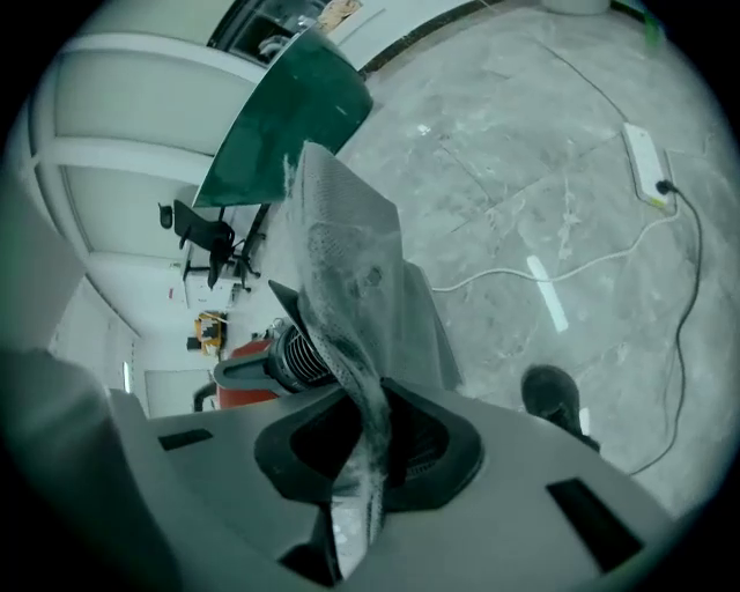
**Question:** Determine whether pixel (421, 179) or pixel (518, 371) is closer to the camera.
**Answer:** Pixel (518, 371)

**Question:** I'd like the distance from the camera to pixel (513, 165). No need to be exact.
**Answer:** 307 mm

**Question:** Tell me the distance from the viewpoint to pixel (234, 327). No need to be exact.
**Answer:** 2415 mm

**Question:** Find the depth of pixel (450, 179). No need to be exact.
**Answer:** 422 mm

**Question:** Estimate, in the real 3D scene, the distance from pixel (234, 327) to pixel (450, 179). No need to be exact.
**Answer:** 3260 mm

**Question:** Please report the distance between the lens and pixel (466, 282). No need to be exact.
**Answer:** 393 mm

